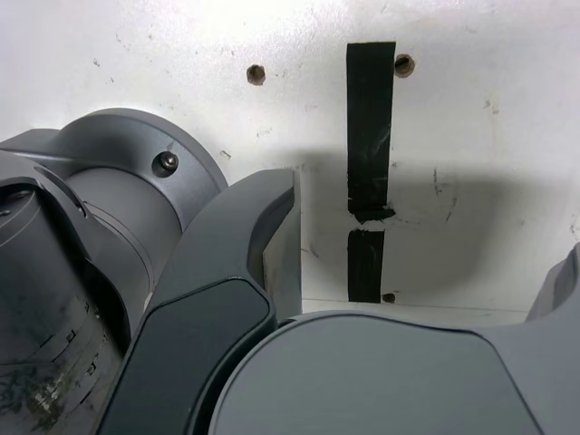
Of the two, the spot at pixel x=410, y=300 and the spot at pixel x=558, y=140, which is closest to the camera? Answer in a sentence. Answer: Pretty sure it's the spot at pixel x=558, y=140.
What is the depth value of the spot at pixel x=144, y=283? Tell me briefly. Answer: Maybe 14.9 cm.
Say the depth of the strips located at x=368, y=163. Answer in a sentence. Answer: Its depth is about 17.0 cm.
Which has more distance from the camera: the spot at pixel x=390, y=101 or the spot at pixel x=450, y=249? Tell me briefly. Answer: The spot at pixel x=450, y=249, I'd say.
